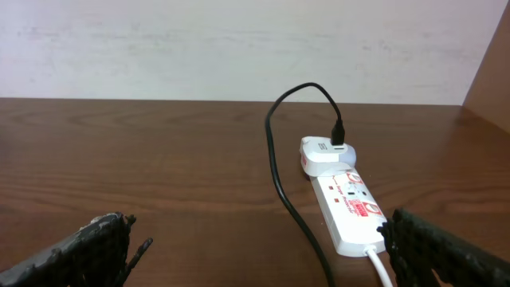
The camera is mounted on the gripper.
Please report the left/right offset of the white adapter at (x=353, y=214) from the gripper. Report lengths in centimeters.
Right: 11.0 cm.
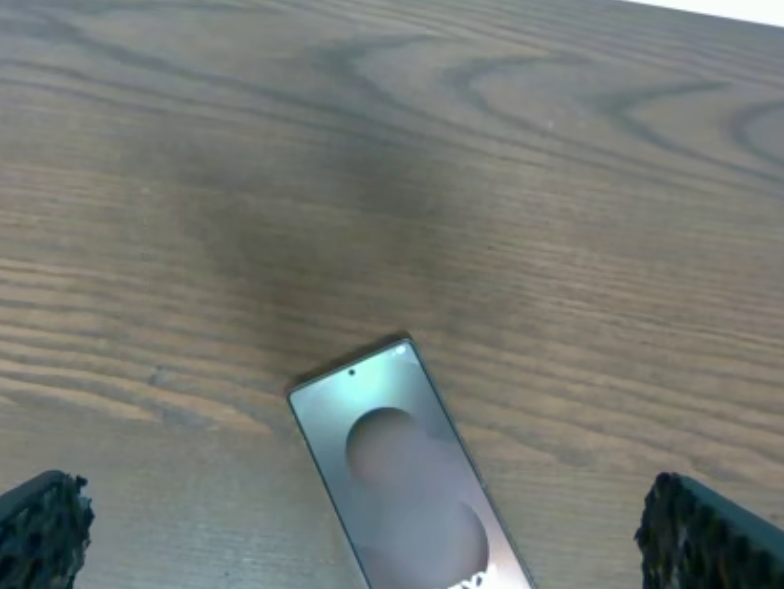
Please report the left/right offset of the phone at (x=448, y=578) from the gripper. Report lengths in centimeters.
Right: 4.0 cm.
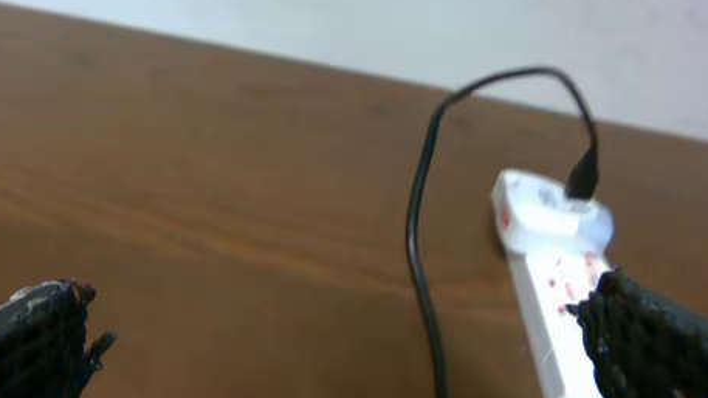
Please report the left/right offset of the white adapter at (x=555, y=229) from the gripper. Report lengths in centimeters.
Right: 14.9 cm.
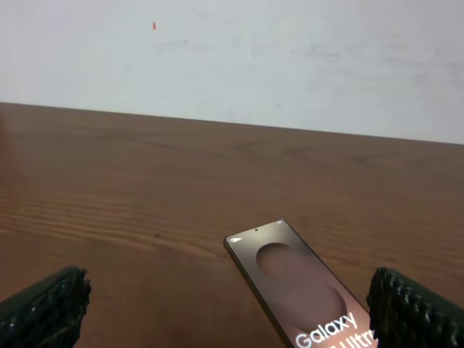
Please report the left/right offset of the phone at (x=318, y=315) from the gripper. Report lengths in centimeters.
Right: 7.3 cm.
